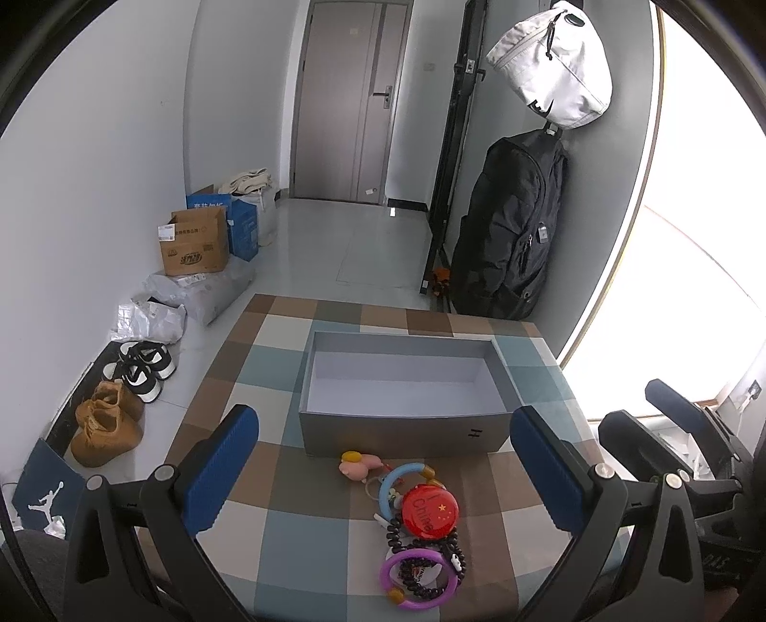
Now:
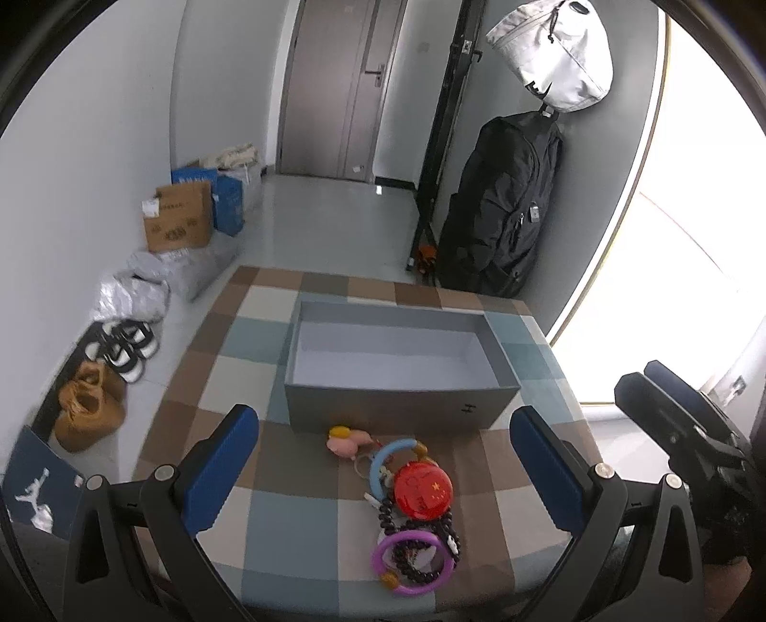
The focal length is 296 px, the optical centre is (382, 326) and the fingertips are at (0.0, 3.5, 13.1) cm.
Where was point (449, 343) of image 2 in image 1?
[458, 369]
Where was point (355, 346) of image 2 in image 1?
[368, 373]
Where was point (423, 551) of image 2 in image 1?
[429, 569]
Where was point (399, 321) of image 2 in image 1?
[410, 349]
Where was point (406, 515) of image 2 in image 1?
[413, 534]
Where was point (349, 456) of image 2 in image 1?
[360, 479]
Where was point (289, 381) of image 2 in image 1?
[303, 408]
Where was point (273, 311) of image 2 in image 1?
[288, 340]
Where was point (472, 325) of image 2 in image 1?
[481, 351]
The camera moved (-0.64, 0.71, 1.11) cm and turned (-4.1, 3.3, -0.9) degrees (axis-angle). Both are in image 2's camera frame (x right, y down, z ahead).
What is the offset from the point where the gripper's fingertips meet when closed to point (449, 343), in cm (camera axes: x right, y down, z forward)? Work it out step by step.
Same point in image 1: (458, 369)
Lens distortion: too large to triangulate
Estimated depth ~ 29.9 cm
Right of the camera ~ 6.9 cm
Down from the camera ~ 1.8 cm
Offset = (right, down, depth) - fingertips = (6.9, 1.8, 29.9) - (0.0, 3.5, 13.1) = (6.9, -1.7, 16.8) cm
Is that point where the fingertips would close? no
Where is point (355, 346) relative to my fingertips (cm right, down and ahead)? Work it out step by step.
Same point in image 1: (368, 373)
Lens distortion: small
Corrected for the turn = (368, 373) rotated by (4.1, -3.3, 0.9) degrees = (350, 351)
Shift in x = 350 - 355 = -5 px, too small to triangulate
Estimated depth ~ 28.8 cm
Right of the camera = (x - centre x) * depth / focal length = (355 - 382) * 28.8 / 296 = -2.6 cm
Down from the camera = (y - centre y) * depth / focal length = (346 - 326) * 28.8 / 296 = 1.9 cm
Offset = (right, down, depth) - fingertips = (-2.6, 1.9, 28.8) - (0.0, 3.5, 13.1) = (-2.6, -1.6, 15.7) cm
Is that point where the fingertips would close? no
